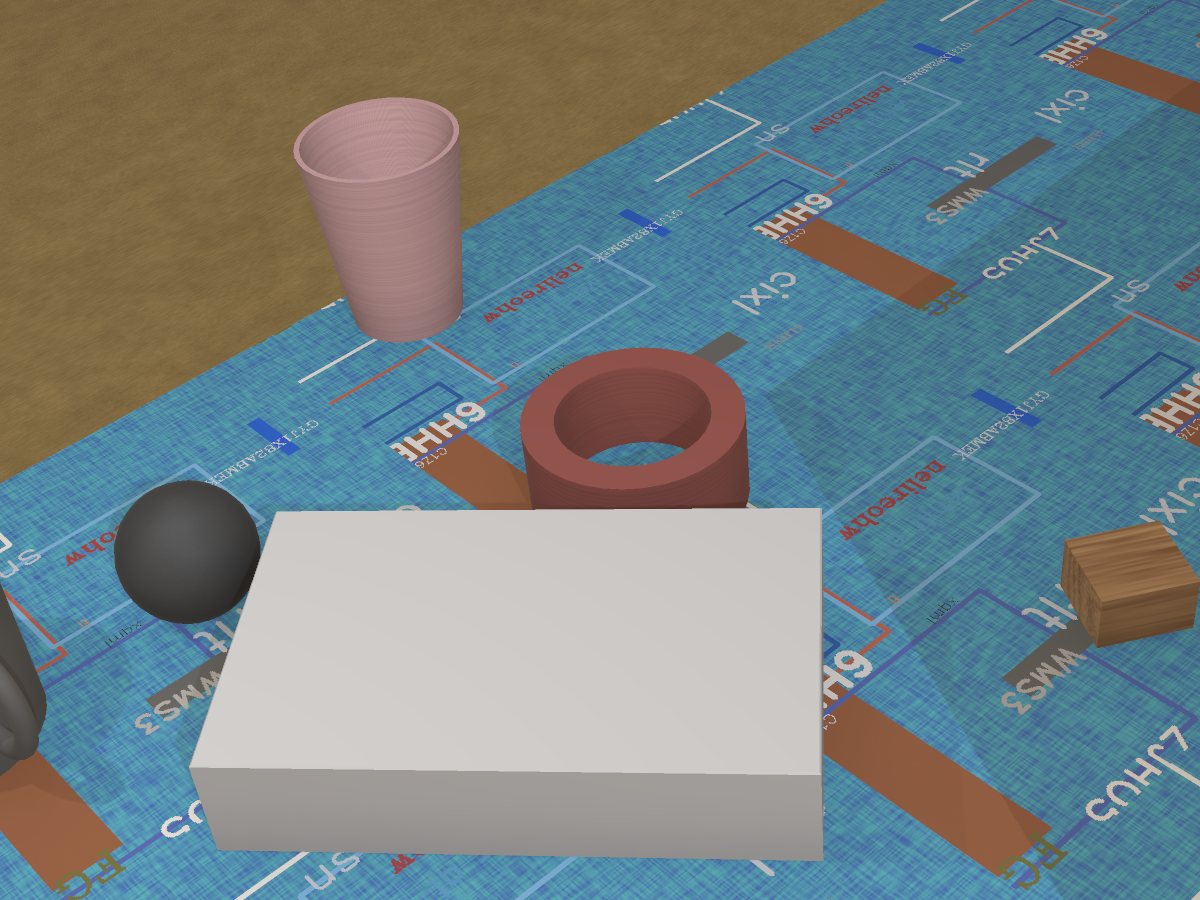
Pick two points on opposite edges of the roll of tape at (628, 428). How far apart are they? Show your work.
Physical size ≈ 10.8 cm
Opposite edges: (520, 429), (746, 428)
Apparent size = √((746 - 520)² + (429 - 428)²) = 226 px
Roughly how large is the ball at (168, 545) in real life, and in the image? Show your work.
Physical size ≈ 6.5 cm
Opposite edges: (118, 529), (254, 574)
Apparent size = √((254 - 118)² + (574 - 529)²) = 143 px
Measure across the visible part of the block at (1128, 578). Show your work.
Physical size ≈ 4.9 cm
Opposite edges: (1118, 529), (1141, 638)
Apparent size = √((1141 - 1118)² + (638 - 529)²) = 111 px
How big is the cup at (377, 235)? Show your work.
Physical size ≈ 13.3 cm
Opposite edges: (375, 99), (380, 340)
Apparent size = √((380 - 375)² + (340 - 99)²) = 241 px
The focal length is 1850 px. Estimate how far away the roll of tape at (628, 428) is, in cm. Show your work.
Distance = focal length × physical size / apparent size = 1850 × 10.8 / 226 = 88.4 cm
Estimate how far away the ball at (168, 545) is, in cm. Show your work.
Distance = focal length × physical size / apparent size = 1850 × 6.5 / 143 = 84.1 cm
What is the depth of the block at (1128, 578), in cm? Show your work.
Distance = focal length × physical size / apparent size = 1850 × 4.9 / 111 = 81.7 cm
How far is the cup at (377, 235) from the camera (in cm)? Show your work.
Distance = focal length × physical size / apparent size = 1850 × 13.3 / 241 = 102.1 cm
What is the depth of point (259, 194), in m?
2.960
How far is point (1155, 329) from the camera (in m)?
0.983
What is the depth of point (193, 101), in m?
3.224
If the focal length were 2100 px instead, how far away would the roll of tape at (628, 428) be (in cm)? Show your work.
Distance = focal length × physical size / apparent size = 2100 × 10.8 / 226 = 100.4 cm
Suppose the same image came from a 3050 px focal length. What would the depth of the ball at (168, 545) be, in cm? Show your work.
Distance = focal length × physical size / apparent size = 3050 × 6.5 / 143 = 138.6 cm
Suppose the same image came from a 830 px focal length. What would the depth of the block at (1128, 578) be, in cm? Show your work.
Distance = focal length × physical size / apparent size = 830 × 4.9 / 111 = 36.6 cm
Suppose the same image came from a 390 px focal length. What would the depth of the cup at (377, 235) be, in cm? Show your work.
Distance = focal length × physical size / apparent size = 390 × 13.3 / 241 = 21.5 cm
